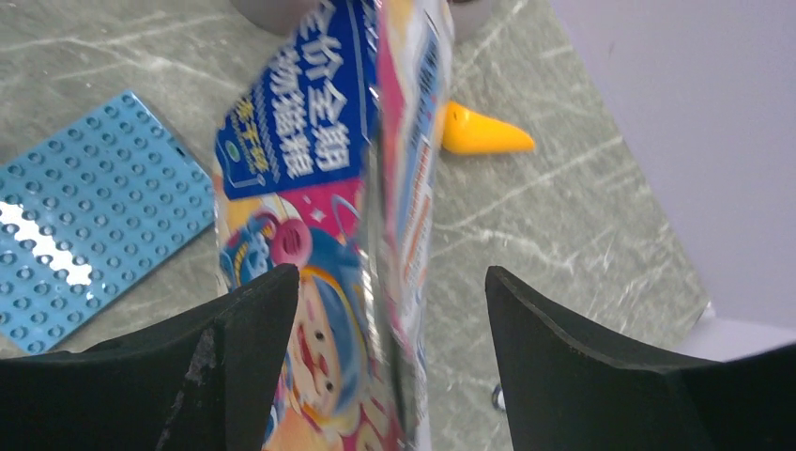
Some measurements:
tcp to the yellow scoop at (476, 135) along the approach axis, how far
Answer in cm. 27.1 cm.
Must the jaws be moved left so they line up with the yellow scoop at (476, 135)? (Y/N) N.
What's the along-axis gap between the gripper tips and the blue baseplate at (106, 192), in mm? 151 mm.
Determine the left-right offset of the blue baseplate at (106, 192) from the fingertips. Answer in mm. 241 mm left.
